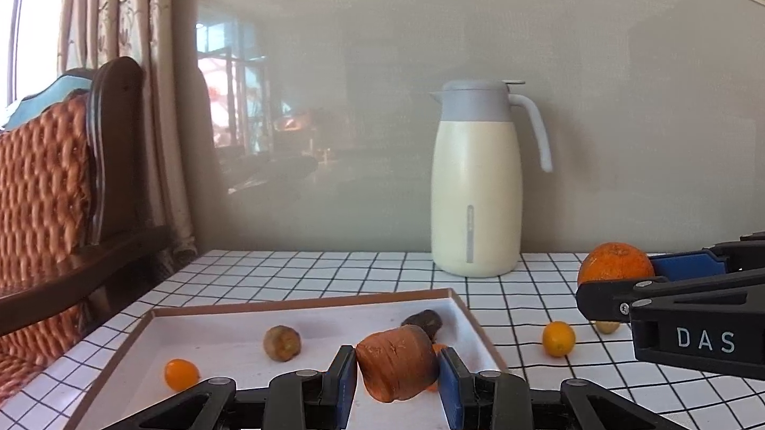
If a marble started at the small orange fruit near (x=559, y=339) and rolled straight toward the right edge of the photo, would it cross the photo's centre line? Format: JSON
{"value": "no"}
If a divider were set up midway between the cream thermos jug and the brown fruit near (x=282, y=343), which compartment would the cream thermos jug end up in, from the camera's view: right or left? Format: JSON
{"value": "right"}
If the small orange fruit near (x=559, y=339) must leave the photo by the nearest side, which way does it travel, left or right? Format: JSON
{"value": "right"}
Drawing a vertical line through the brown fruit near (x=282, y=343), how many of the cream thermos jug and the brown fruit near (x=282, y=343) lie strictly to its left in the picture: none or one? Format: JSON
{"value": "none"}
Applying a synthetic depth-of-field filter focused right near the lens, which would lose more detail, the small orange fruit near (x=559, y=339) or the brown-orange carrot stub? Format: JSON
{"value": "the small orange fruit"}
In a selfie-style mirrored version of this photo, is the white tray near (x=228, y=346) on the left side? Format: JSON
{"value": "no"}
